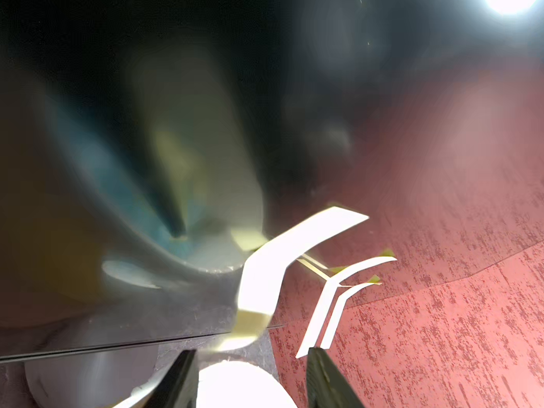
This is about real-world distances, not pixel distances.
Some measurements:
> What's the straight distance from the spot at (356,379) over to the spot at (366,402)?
5.3 centimeters
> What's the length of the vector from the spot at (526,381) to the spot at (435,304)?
It comes to 20.9 centimeters.
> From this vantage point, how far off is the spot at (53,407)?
It's 28.2 centimeters away.
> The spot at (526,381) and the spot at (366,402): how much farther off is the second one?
That's about 11.0 centimeters.
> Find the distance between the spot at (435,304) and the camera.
71.6 centimeters from the camera.
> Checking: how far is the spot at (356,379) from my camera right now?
74.1 centimeters.
